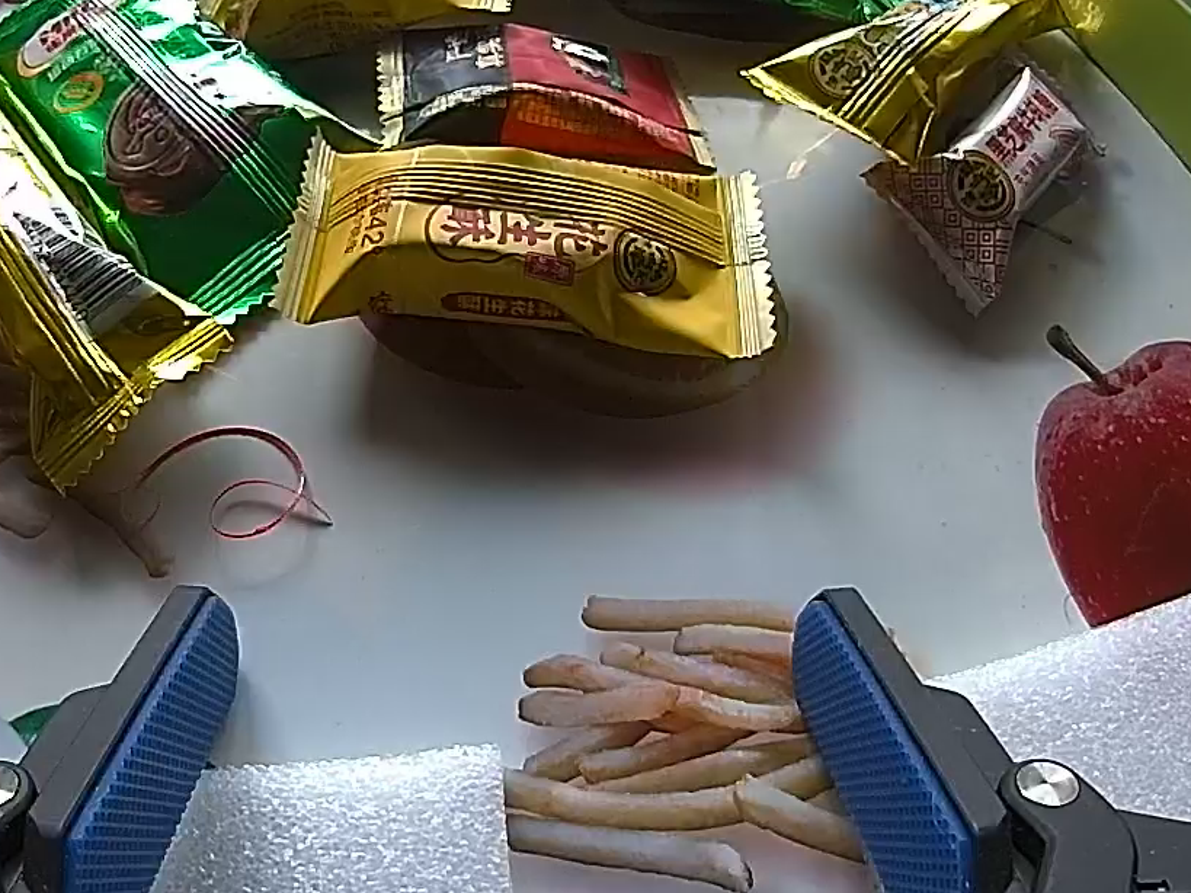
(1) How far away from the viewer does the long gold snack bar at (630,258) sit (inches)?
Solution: 5.5 inches
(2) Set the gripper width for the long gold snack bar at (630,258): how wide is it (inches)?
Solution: 1.1 inches
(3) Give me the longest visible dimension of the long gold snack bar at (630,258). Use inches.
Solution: 3.1 inches
